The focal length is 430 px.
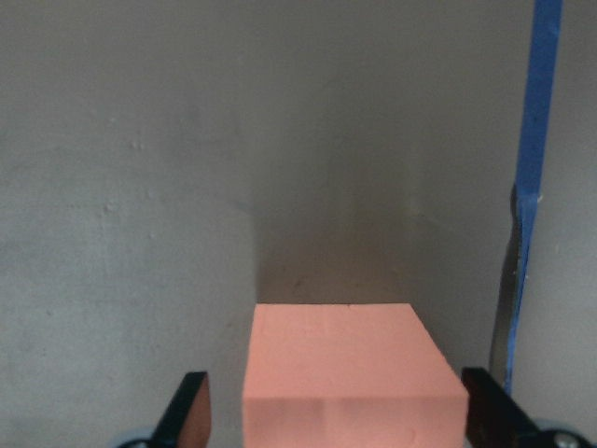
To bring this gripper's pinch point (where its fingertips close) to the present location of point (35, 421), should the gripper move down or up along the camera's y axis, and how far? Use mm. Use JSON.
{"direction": "down", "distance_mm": 25}

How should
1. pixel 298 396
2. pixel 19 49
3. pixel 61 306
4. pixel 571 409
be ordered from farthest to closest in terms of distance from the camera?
1. pixel 571 409
2. pixel 61 306
3. pixel 19 49
4. pixel 298 396

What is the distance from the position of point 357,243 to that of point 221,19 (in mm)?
93

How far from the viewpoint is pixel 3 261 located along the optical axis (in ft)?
0.537

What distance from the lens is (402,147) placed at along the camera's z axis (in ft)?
0.523

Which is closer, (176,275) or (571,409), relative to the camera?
(176,275)

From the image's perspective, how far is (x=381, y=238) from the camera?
0.168 meters

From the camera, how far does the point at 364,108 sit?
15.6cm

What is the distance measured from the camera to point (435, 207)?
166 mm

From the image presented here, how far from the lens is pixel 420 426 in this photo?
116 millimetres

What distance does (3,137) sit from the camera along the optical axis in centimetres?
15.3

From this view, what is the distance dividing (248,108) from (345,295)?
8.1 centimetres

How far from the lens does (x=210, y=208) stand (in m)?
0.162

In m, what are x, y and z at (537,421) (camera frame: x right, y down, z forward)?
(0.105, 0.087, 0.191)

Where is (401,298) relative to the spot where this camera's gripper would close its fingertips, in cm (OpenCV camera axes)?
(2.9, -2.9, 1.4)

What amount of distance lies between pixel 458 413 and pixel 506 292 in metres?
0.075

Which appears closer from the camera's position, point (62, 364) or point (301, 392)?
point (301, 392)

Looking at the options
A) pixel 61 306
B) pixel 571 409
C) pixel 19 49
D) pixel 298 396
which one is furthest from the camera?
pixel 571 409

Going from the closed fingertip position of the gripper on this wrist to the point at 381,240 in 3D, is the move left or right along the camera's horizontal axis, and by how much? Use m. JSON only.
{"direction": "right", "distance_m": 0.020}

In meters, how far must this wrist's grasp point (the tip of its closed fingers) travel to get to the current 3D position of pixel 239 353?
0.041

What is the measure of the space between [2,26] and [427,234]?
16.7cm

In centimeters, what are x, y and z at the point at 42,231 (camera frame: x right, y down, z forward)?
(-9.6, 0.2, 16.2)

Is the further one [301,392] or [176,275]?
[176,275]

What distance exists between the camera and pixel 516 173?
0.537 ft

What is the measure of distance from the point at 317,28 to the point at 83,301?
5.30 inches

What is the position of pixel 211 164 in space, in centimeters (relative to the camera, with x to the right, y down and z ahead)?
(-3.2, -2.2, 15.8)

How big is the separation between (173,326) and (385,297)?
0.086 meters
